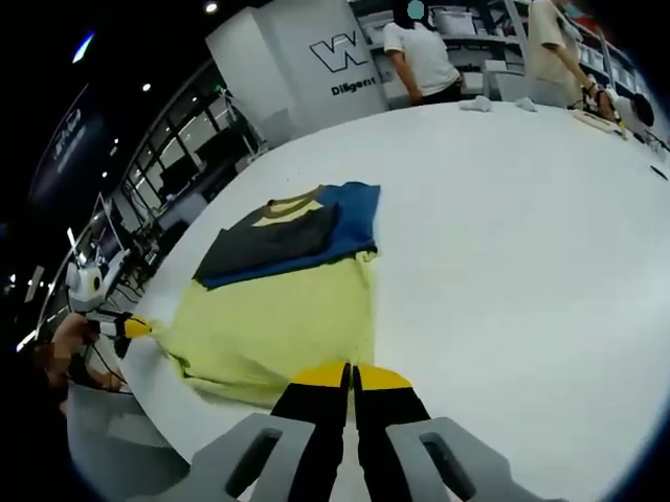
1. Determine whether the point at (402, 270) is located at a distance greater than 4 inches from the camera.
Yes.
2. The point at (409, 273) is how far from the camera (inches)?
7.9 inches.
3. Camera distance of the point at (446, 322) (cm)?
15.6 centimeters.
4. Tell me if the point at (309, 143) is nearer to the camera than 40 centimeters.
No.
